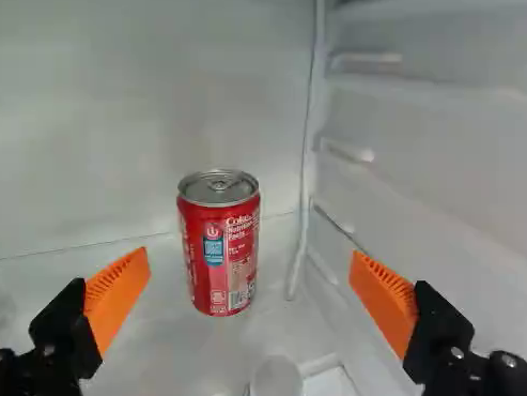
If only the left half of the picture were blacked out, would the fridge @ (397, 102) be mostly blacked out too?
No.
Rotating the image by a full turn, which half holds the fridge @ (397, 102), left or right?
Right.
